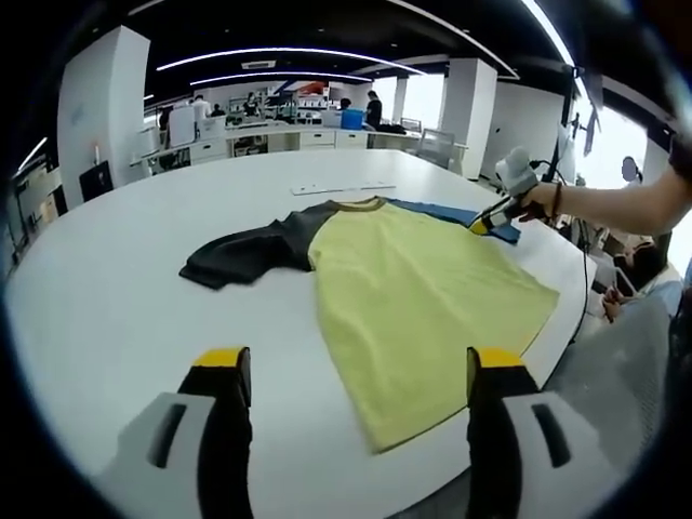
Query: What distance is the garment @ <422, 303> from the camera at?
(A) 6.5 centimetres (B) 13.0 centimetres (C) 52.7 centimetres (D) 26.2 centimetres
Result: D
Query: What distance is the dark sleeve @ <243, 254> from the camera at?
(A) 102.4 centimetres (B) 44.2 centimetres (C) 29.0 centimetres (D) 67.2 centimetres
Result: C
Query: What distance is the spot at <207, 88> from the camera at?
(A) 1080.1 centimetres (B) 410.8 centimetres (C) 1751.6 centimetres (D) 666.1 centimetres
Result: B
